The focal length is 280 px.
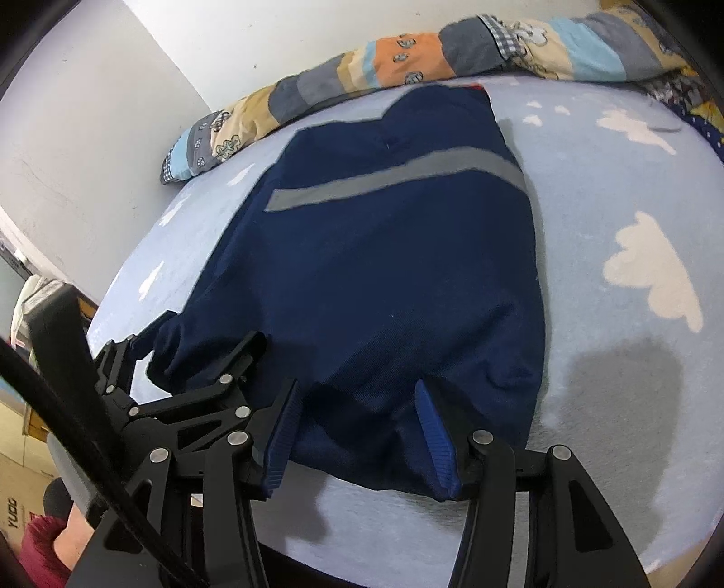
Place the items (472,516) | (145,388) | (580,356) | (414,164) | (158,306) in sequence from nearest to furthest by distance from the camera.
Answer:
(472,516) → (580,356) → (414,164) → (145,388) → (158,306)

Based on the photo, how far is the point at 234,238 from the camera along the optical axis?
0.686ft

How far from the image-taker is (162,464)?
56 mm

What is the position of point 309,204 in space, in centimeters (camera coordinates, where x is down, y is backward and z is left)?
(-8.1, -19.6, 3.7)

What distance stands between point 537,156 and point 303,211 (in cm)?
23.5

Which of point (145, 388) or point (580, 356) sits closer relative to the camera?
point (580, 356)

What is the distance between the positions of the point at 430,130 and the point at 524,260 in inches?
5.25

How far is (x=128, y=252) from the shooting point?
0.756 metres

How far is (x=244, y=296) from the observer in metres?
0.186

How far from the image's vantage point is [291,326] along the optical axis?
6.34 inches

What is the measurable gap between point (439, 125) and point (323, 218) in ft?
0.394

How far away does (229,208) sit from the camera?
0.429 m

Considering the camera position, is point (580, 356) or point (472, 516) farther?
point (580, 356)

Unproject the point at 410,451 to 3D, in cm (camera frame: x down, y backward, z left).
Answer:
(6.1, -10.8, -2.3)

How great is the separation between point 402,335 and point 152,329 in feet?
0.631

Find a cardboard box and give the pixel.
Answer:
(14, 511)

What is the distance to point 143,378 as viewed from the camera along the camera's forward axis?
0.280 m

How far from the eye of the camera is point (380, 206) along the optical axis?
163 mm
